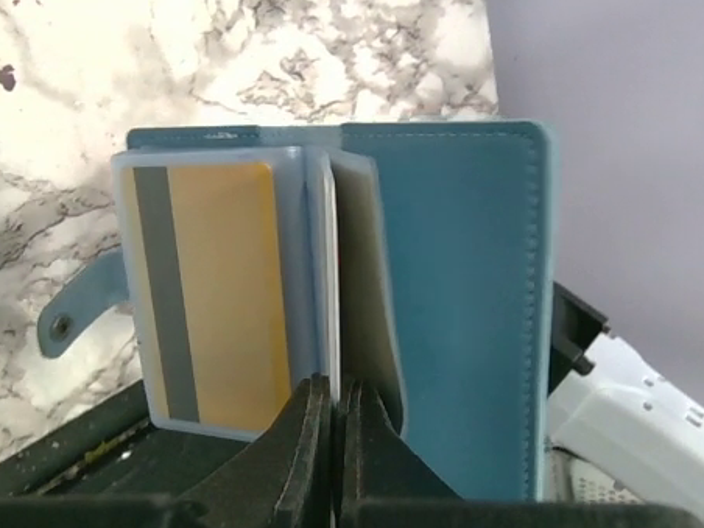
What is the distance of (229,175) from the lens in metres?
0.15

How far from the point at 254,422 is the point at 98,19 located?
0.677 feet

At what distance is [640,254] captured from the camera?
1.988 ft

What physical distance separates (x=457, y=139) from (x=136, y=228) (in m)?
0.08

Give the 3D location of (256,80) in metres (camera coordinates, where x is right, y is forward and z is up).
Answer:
(-0.053, 0.349, 0.102)

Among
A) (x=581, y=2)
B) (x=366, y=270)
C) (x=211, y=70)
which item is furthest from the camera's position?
(x=581, y=2)

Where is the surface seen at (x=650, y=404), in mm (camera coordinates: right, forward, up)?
(161, 319, -75)

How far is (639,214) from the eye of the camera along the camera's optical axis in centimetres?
59.5

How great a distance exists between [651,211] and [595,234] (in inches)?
2.32

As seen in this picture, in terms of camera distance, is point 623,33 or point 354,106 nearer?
point 354,106

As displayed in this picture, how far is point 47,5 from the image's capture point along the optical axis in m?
0.26

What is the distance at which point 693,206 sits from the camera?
1.849ft

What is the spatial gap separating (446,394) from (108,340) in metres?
0.19

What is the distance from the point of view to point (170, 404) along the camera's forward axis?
0.17 m

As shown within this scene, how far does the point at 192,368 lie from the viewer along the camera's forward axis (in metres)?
0.16

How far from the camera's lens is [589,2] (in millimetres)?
558

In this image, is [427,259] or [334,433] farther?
[427,259]

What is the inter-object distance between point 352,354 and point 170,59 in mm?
220

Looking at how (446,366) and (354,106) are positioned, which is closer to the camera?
(446,366)

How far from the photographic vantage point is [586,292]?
2.143ft

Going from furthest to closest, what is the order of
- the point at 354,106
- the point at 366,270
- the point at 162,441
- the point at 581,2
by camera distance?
the point at 581,2 → the point at 354,106 → the point at 162,441 → the point at 366,270

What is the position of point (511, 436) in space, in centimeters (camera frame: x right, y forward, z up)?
(3.9, 14.5, -4.2)

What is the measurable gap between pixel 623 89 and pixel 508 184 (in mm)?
504
